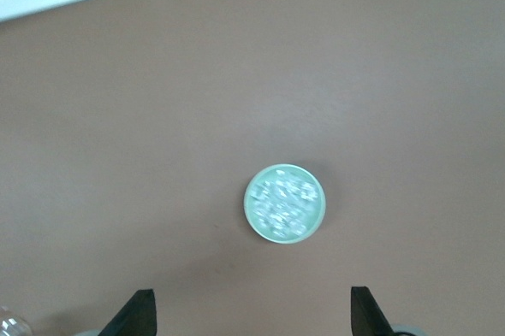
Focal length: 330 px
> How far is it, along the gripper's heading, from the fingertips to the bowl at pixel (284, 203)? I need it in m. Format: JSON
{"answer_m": 0.412}
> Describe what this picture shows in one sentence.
A small pale green round container filled with clear, shiny pieces sits on a plain greyish-brown surface, with two dark gripper fingertips at the bottom edge.
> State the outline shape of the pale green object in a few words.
Round, like a circle
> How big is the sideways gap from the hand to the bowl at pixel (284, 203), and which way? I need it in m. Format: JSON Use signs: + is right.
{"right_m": 0.030}
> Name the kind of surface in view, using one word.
Tabletop
